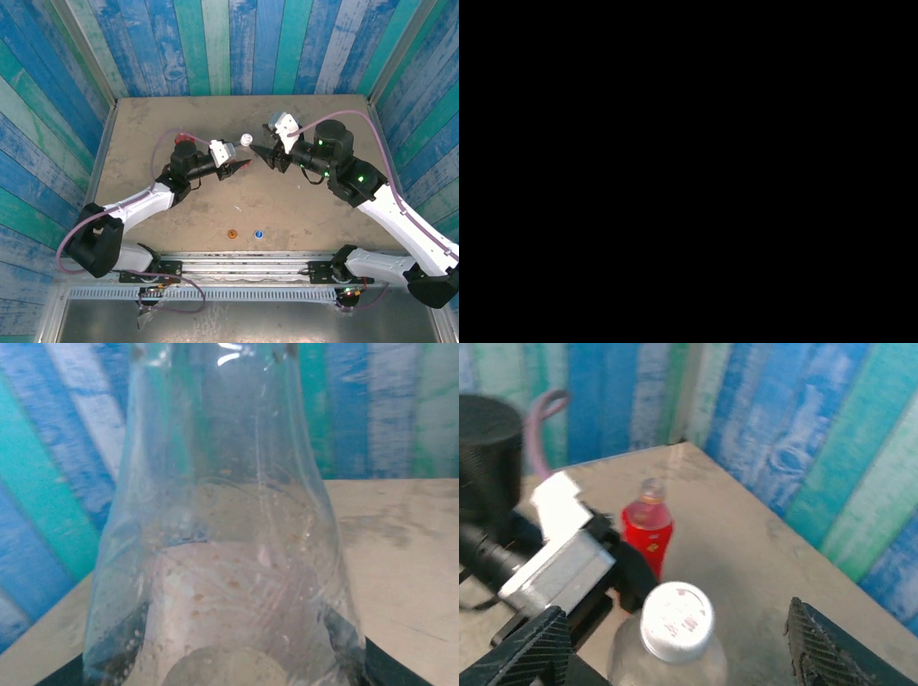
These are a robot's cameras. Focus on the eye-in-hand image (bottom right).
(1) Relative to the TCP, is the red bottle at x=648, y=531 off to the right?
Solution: no
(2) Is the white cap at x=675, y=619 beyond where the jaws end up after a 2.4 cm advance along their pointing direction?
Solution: yes
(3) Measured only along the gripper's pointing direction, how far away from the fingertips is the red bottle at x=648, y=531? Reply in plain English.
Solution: Counting only the direction the gripper points, the red bottle at x=648, y=531 is ahead of the jaw tips by 0.288 m.
